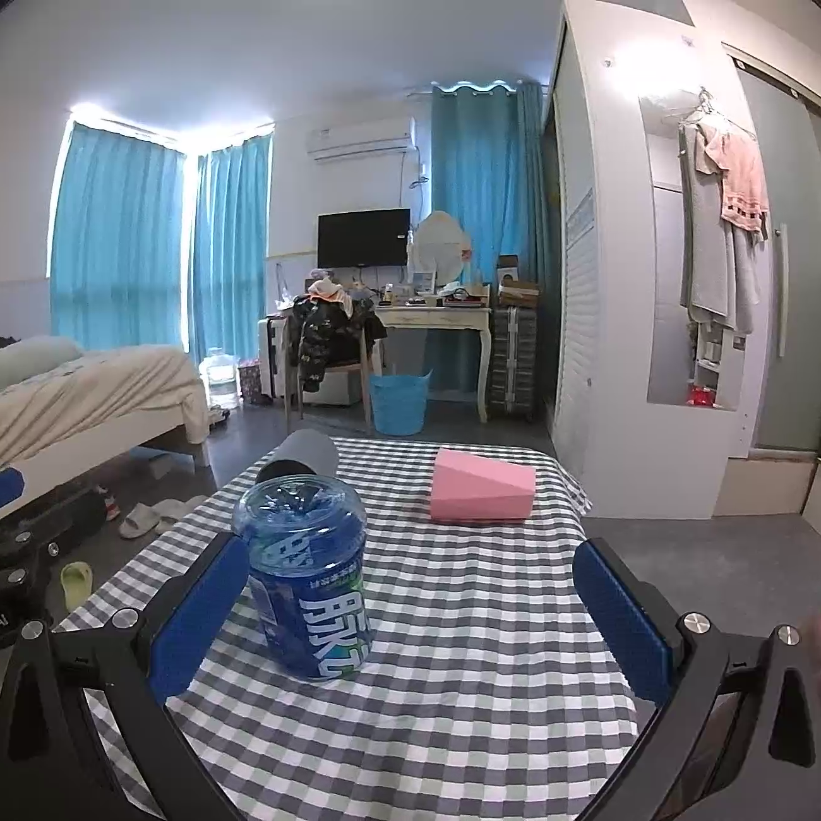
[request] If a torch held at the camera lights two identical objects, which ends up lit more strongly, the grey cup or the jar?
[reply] the jar
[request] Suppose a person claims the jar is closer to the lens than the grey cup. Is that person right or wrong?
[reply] right
